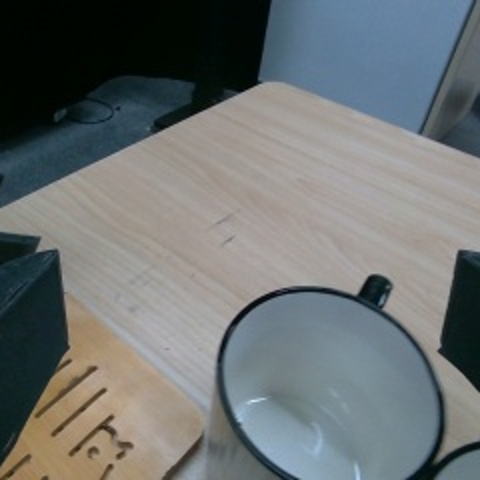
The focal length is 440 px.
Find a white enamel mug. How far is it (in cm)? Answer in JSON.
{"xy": [333, 399], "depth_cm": 22.7}
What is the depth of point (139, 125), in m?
1.700
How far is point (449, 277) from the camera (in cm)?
34.5
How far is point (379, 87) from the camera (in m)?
1.557
